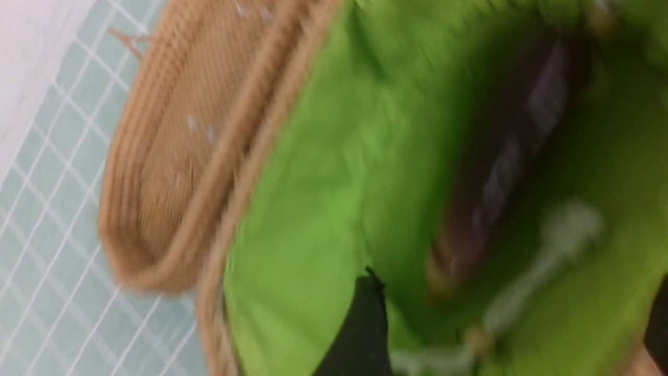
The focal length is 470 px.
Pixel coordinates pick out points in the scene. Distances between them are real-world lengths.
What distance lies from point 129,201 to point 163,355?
0.423 feet

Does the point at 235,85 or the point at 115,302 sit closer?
the point at 235,85

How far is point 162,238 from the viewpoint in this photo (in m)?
0.363

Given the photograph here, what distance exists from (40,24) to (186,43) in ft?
0.668

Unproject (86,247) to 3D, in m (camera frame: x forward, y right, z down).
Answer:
(0.432, -0.229, 0.049)

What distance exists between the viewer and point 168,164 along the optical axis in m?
0.370

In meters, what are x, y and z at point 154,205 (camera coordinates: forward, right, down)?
(0.370, -0.143, 0.009)

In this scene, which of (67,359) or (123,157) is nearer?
(123,157)

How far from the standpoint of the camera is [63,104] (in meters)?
0.451

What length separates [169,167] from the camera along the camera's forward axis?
0.369m

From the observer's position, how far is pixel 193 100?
36.2 centimetres

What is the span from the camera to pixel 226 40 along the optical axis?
0.350 metres

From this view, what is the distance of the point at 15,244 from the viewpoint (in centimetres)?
48.5

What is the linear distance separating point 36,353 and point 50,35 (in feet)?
1.022

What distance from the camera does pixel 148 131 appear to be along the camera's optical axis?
0.376 meters

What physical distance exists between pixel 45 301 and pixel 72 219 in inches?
3.56

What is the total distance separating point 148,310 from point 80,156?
16.0 centimetres

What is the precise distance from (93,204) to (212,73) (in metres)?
0.177

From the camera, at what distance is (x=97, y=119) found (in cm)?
42.5

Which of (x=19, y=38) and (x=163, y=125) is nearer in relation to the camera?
(x=163, y=125)

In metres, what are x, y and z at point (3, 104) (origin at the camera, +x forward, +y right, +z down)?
(0.481, -0.340, -0.091)
